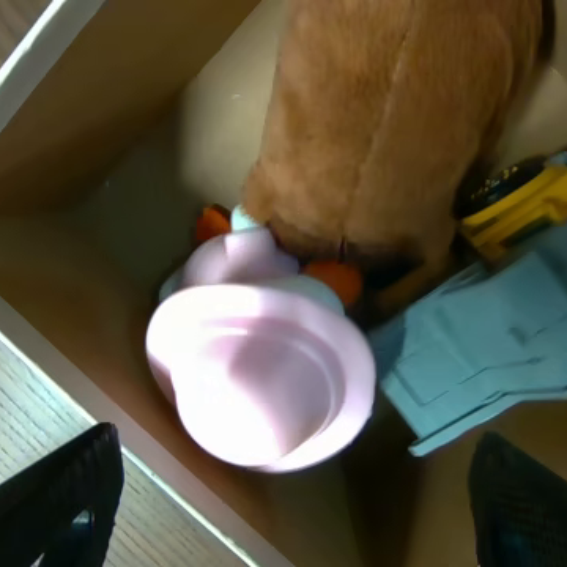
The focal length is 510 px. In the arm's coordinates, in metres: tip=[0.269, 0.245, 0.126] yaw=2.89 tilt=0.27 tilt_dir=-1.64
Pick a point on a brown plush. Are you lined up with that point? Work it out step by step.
Brown plush: pixel (403, 71)
Spot straight below the gripper: (301, 386)
Gap right in the image ≈ 0.025 m
Gap up in the image ≈ 0.081 m
Image right, in the arm's axes = (cos(yaw), sin(yaw)) = (cos(2.89), sin(2.89)) = (-0.969, 0.249)
Image up, in the arm's axes = (-sin(yaw), cos(yaw)) = (-0.249, -0.969)
Move = gap right × image right + gap up × image up = 0.025 × (-0.969, 0.249) + 0.081 × (-0.249, -0.969) = (-0.044, -0.072) m
Goal = tip + move = (0.269, 0.245) + (-0.044, -0.072) = (0.225, 0.173) m
Length of the move = √((-0.044)² + (-0.072)²) = 0.084 m
Lined up (within 0.02 m)? 0.084 ≥ 0.02, so no
